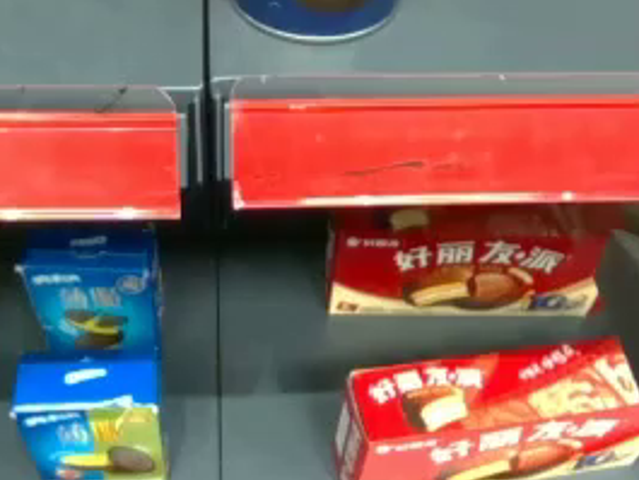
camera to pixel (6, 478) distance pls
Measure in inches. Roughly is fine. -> 23
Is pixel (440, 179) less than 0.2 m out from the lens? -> Nope
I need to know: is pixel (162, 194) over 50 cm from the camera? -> Nope
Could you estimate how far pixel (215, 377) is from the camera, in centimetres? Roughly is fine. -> 66
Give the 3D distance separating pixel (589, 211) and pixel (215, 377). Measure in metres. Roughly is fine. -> 0.33
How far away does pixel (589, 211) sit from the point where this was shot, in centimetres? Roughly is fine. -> 64
